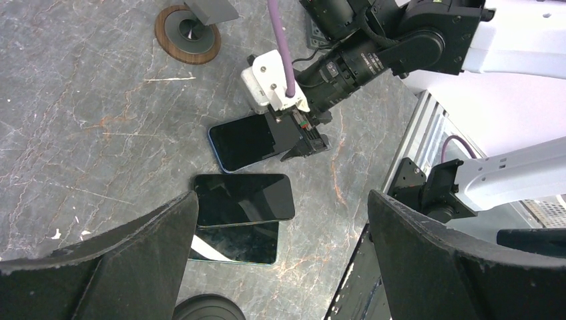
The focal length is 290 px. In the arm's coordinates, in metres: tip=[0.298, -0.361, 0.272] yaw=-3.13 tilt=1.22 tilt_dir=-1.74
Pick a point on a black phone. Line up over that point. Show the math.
Black phone: at (242, 243)
Where the gripper would land: (196, 228)
Offset right in the image ≈ 0.061 m
Offset up in the image ≈ -0.019 m
Image right, in the arm's axes = (cos(yaw), sin(yaw)) = (cos(-3.13), sin(-3.13)) = (-1.000, -0.012)
Image up, in the arm's axes = (-sin(yaw), cos(yaw)) = (0.012, -1.000)
Move = offset right × image right + offset up × image up = 0.061 × (-1.000, -0.012) + (-0.019) × (0.012, -1.000) = (-0.061, 0.018) m
New position = tip + move = (0.298, -0.361) + (-0.061, 0.018) = (0.237, -0.343) m
Length of the move = √((-0.061)² + 0.018²) = 0.064 m
Lined up before the move (within 0.02 m)? 0.064 ≥ 0.02, so no
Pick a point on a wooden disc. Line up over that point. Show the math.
Wooden disc: at (193, 59)
Where the gripper would land: (196, 228)
Offset right in the image ≈ -0.025 m
Offset up in the image ≈ 0.236 m
Image right, in the arm's axes = (cos(yaw), sin(yaw)) = (cos(-3.13), sin(-3.13)) = (-1.000, -0.012)
Image up, in the arm's axes = (-sin(yaw), cos(yaw)) = (0.012, -1.000)
Move = offset right × image right + offset up × image up = -0.025 × (-1.000, -0.012) + 0.236 × (0.012, -1.000) = (0.028, -0.236) m
New position = tip + move = (0.298, -0.361) + (0.028, -0.236) = (0.326, -0.597) m
Length of the move = √(0.028² + (-0.236)²) = 0.238 m
Lined up before the move (within 0.02 m)? 0.238 ≥ 0.02, so no
